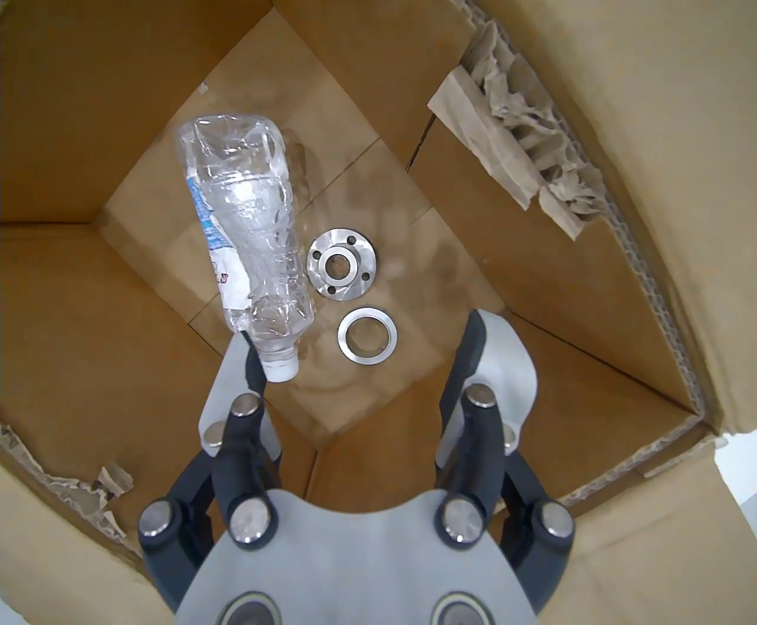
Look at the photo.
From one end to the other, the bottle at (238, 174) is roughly 7.2 inches.
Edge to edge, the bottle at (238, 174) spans 2.4 inches.
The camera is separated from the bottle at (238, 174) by 6.6 inches.
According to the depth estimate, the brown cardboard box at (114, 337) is 7.6 inches from the camera.
